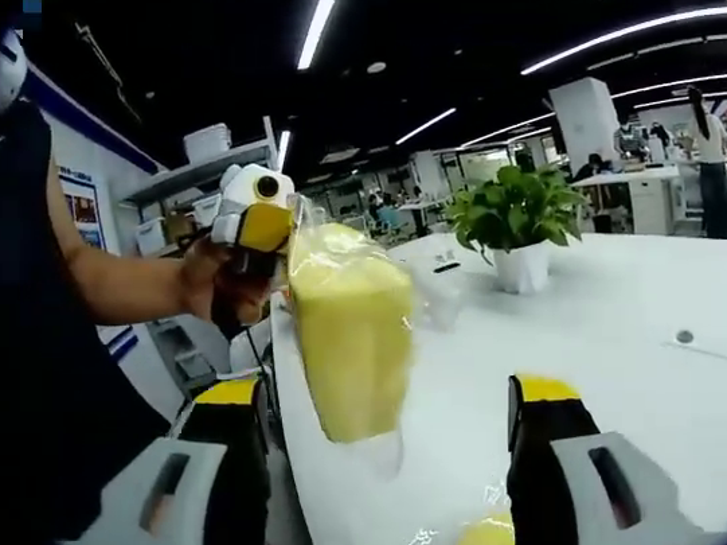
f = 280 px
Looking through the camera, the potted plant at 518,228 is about 21.0 in away.
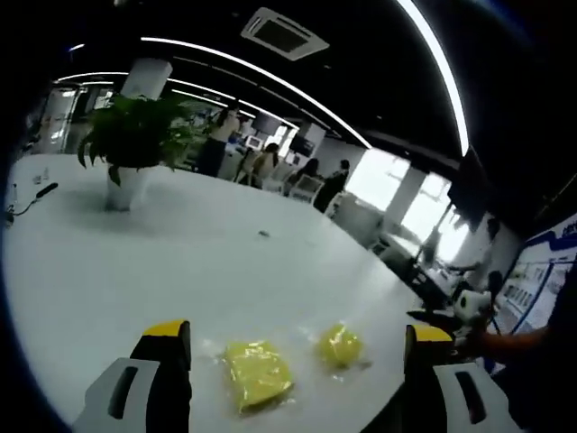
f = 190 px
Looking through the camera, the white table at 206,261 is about 15.3 in away.
